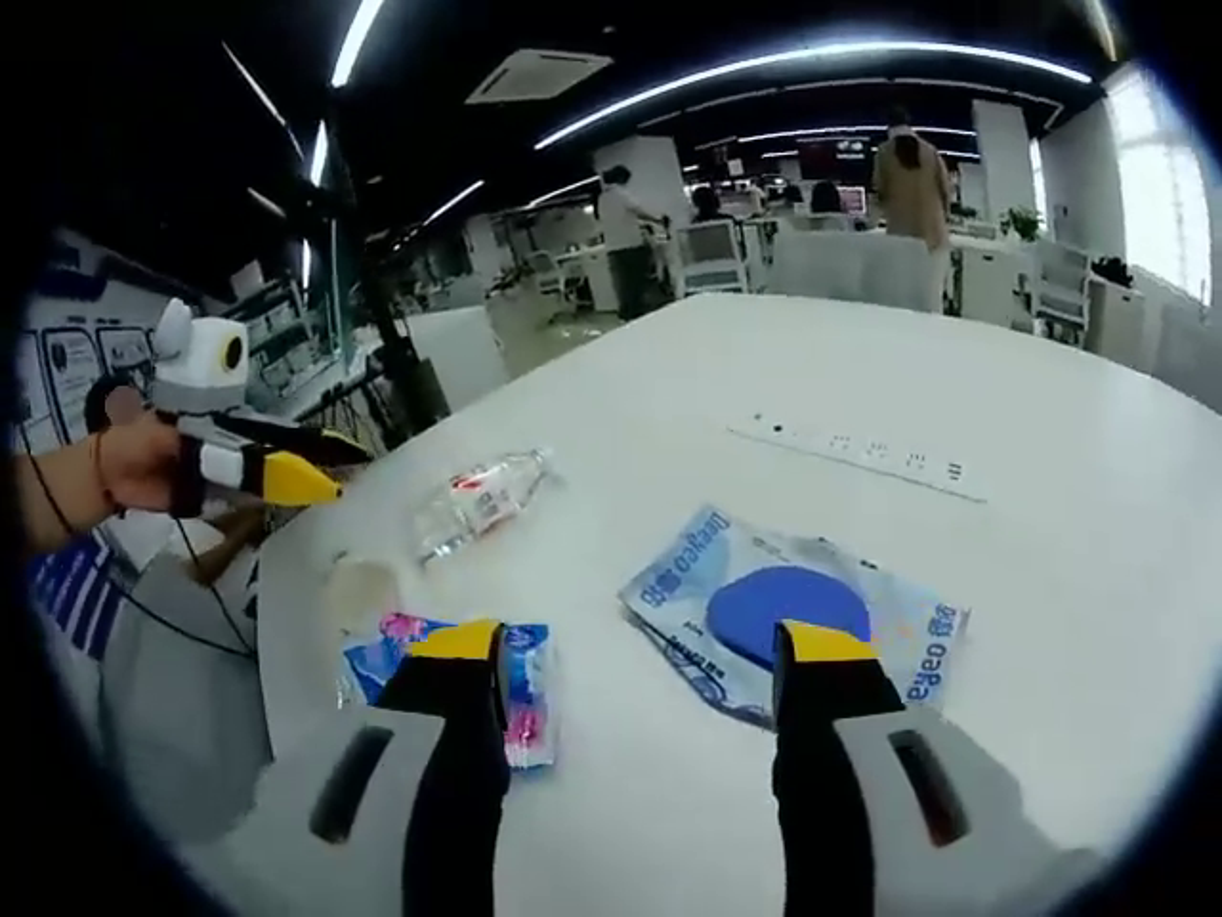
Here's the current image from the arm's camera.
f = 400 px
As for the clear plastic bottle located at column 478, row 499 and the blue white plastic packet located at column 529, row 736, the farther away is the clear plastic bottle.
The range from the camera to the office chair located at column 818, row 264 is 35.6 inches.
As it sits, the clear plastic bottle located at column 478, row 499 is 2.1 inches tall.
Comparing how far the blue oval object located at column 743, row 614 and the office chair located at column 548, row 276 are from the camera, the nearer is the blue oval object.
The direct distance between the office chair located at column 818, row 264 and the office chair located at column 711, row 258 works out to 74.2 inches.
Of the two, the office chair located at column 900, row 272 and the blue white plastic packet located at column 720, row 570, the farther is the office chair.
